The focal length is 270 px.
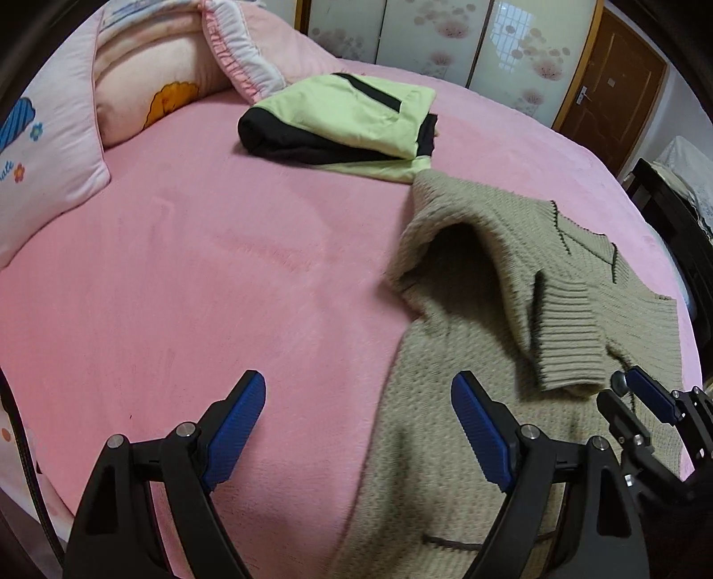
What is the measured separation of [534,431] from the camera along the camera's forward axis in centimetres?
6.8

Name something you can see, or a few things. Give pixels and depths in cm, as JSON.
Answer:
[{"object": "pink bedspread", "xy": [200, 267], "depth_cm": 20.6}]

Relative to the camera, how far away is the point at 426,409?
0.160 m

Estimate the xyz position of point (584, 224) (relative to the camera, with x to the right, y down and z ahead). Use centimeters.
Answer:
(41.9, -14.4, 35.8)

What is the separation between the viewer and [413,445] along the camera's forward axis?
0.146m

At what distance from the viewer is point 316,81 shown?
1.303 feet

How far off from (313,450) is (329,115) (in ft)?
1.228

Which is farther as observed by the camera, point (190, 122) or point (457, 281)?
point (190, 122)

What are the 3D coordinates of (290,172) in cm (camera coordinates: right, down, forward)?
(-8.0, -16.0, 30.4)

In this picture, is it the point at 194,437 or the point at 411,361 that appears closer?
the point at 194,437

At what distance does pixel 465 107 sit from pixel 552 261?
0.742 m

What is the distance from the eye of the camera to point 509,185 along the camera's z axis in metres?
0.368

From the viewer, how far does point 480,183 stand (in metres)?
0.325

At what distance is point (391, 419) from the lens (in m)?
0.155

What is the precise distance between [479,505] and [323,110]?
1.470 feet

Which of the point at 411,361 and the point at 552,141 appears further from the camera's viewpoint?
the point at 552,141

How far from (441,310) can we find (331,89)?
448mm

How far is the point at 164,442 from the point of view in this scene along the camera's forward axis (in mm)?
61
